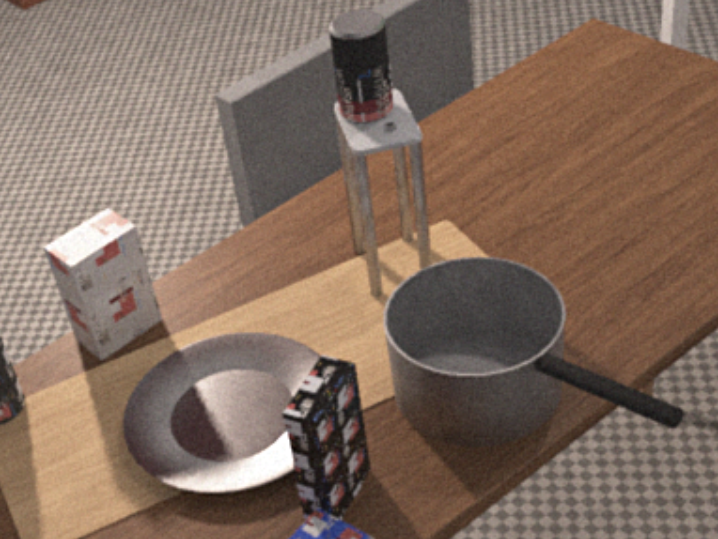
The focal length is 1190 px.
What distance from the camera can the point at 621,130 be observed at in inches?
71.03

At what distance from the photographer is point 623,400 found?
3.971 ft

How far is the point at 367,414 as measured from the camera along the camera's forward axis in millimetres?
1410

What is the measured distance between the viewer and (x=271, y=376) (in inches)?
57.74

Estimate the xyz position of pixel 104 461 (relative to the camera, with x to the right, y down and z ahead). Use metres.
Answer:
(-0.302, 0.229, 1.388)

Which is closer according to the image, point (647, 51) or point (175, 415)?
point (175, 415)

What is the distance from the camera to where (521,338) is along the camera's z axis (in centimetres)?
147.5

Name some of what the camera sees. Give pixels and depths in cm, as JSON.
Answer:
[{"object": "plate", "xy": [218, 412], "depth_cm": 142.7}, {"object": "can", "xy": [361, 66], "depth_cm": 140.9}, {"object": "box", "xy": [327, 438], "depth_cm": 121.0}]

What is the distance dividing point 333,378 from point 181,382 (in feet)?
1.037

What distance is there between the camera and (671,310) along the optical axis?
4.907 feet

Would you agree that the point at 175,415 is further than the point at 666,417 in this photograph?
Yes

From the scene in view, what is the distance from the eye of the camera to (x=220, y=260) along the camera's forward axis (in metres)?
1.668

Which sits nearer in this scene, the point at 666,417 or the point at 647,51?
the point at 666,417

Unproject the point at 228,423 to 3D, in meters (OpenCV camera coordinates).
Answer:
(-0.156, 0.185, 1.411)

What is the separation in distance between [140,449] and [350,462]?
0.872ft

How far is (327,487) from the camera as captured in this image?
123.8cm

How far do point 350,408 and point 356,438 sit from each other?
0.049 meters

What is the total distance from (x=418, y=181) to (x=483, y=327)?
199mm
